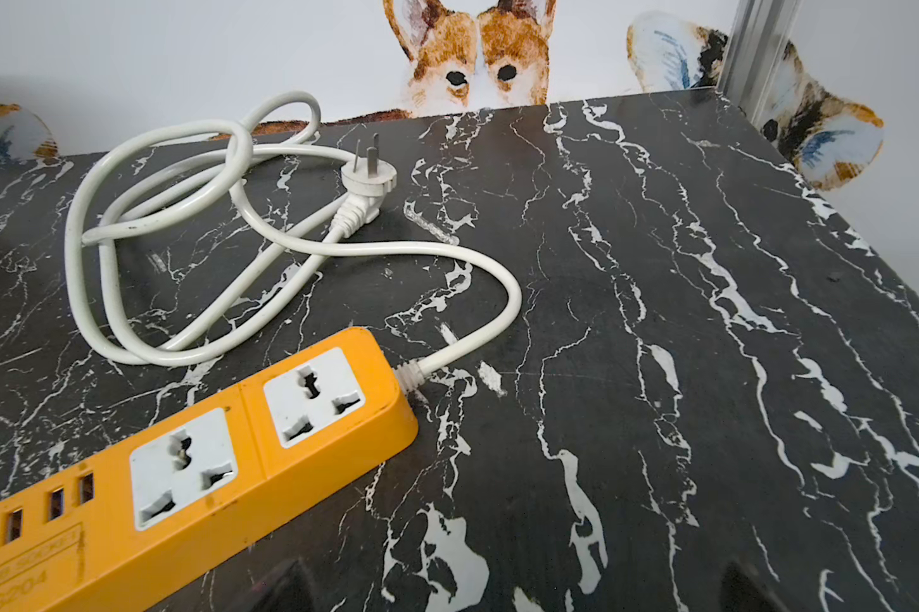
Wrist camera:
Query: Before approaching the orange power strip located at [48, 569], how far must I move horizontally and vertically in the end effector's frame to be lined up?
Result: 0.153 m to the left / 0.036 m down
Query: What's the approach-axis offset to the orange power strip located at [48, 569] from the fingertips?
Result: ~0.028 m
